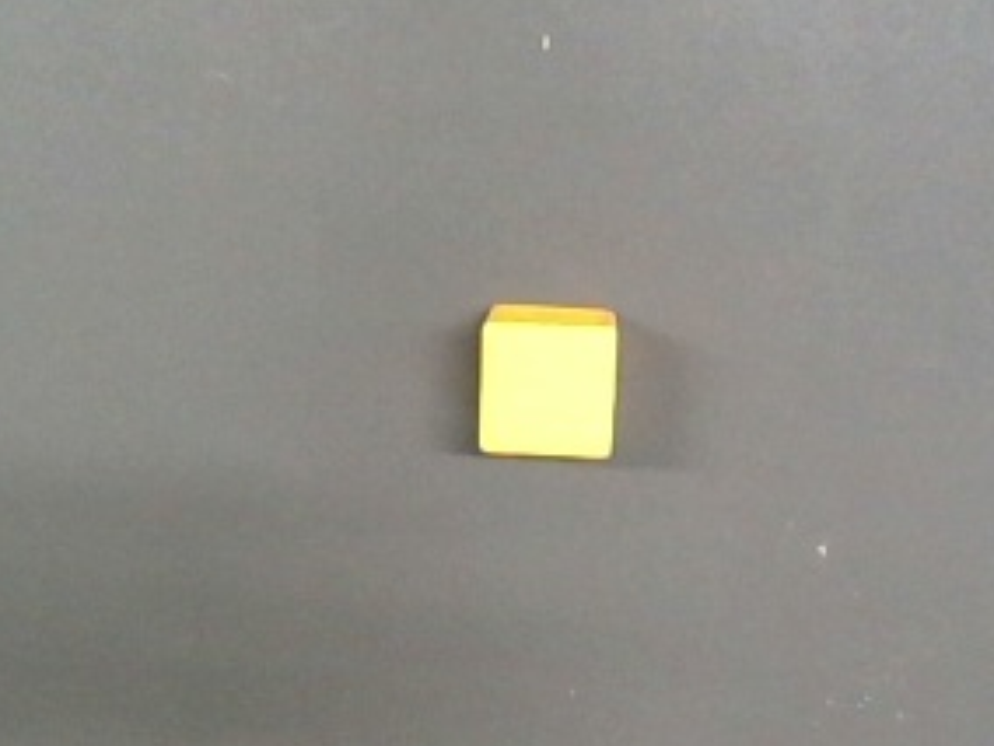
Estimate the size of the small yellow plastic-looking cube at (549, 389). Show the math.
Physical size ≈ 5.7 cm
Edge pixels: (549, 306), (549, 457)
Size in pixels = 457 - 306 = 151 px
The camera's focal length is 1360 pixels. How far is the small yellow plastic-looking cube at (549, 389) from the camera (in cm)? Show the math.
Depth = focal length * physical size / size in pixels = 1360 * 5.7 / 151 = 51.3 cm
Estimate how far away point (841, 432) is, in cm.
56.4
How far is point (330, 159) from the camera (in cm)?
53.4
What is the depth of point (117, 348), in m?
0.555
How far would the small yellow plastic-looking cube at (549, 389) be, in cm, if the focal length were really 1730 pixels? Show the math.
Depth = focal length * physical size / size in pixels = 1730 * 5.7 / 151 = 65.3 cm
